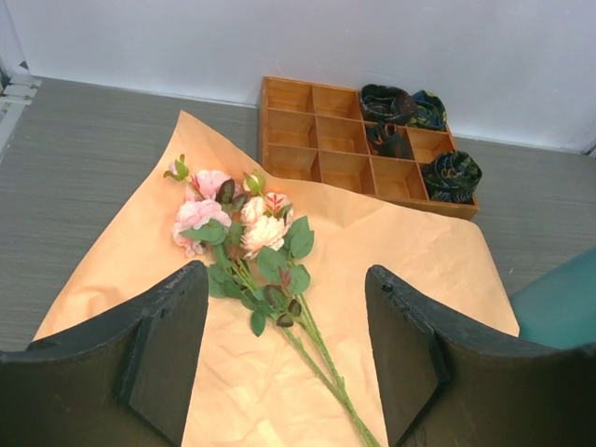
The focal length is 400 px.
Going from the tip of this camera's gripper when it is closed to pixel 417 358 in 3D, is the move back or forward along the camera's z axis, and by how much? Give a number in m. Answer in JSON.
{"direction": "back", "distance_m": 0.062}

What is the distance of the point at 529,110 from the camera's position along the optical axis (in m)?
0.807

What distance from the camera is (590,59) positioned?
721mm

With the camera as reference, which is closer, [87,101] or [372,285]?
[372,285]

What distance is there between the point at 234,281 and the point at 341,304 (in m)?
0.144

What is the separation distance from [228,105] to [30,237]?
0.382 meters

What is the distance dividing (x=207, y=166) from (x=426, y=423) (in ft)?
1.729

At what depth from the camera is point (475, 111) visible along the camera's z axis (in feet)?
2.620

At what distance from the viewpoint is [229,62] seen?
68.5 centimetres

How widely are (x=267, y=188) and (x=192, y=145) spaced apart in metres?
0.125

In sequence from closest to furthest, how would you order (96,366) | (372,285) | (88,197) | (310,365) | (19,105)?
1. (96,366)
2. (372,285)
3. (310,365)
4. (88,197)
5. (19,105)

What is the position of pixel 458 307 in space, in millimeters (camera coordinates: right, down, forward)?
(202, 106, 507)

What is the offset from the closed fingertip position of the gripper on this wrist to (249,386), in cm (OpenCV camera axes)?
(-4.9, 16.1, 29.2)

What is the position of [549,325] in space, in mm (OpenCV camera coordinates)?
(272, 110, 435)

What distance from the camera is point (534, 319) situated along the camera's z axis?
45.1 cm

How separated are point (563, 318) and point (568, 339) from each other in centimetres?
2.7

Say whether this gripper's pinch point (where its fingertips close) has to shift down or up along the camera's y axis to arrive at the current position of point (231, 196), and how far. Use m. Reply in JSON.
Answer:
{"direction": "up", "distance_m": 0.055}

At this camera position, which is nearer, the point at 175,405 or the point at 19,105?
the point at 175,405

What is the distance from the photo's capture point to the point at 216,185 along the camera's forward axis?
53.0 cm

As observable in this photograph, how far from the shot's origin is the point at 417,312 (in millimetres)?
95

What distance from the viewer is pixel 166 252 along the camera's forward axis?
52.0 centimetres

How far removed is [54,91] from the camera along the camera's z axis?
64.9cm

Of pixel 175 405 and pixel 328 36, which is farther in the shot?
pixel 328 36

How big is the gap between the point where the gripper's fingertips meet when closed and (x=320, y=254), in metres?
0.425

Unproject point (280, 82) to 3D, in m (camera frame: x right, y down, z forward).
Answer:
(-0.031, -0.250, 0.712)

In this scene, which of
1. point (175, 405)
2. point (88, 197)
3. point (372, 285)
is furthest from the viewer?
point (88, 197)

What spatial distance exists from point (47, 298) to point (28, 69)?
0.436 metres
